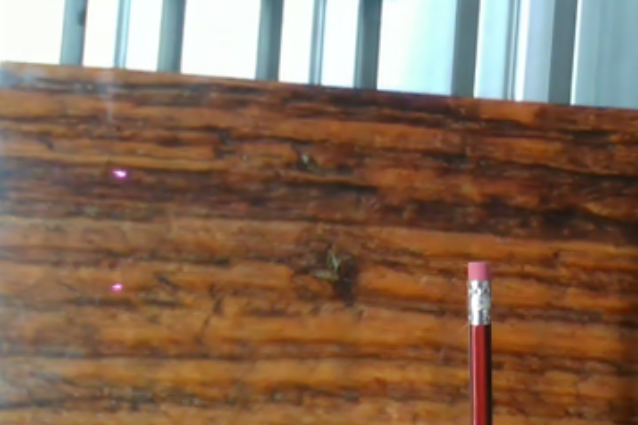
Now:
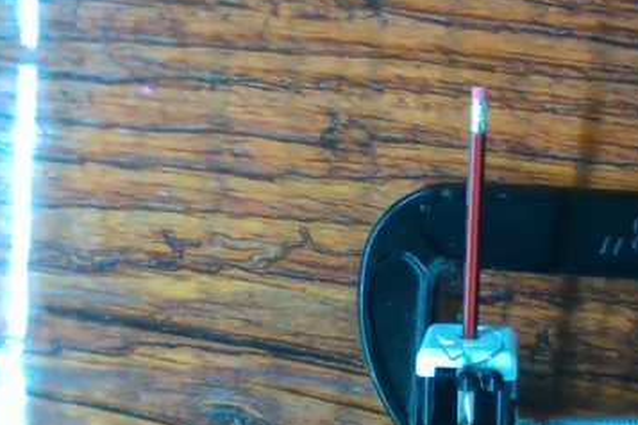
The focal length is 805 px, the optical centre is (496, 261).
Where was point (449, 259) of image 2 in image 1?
out of view
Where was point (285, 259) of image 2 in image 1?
out of view
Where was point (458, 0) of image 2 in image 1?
[452, 285]
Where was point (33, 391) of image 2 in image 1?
out of view
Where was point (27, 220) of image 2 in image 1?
out of view
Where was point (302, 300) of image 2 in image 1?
out of view
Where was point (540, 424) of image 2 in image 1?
out of view
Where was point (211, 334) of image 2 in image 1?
out of view
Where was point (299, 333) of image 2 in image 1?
out of view
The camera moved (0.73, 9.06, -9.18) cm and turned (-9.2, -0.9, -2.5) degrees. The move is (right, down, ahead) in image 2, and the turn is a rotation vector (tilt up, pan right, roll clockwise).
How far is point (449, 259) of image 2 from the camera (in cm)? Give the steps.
Match in image 1: out of view, so can't triangulate
Depth by eye: about 42.0 cm
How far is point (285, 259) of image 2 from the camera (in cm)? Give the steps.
Match in image 1: out of view, so can't triangulate
Depth by eye: about 43.5 cm
